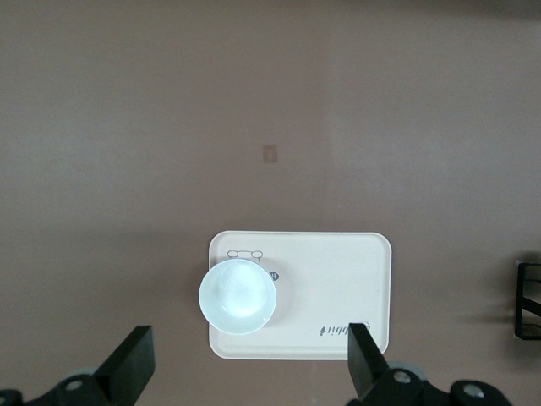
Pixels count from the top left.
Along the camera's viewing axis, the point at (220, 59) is 53.8cm out.
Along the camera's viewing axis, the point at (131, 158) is 54.6cm out.
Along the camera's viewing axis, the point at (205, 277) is 50.4cm out.
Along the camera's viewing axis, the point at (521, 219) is 55.4cm out.
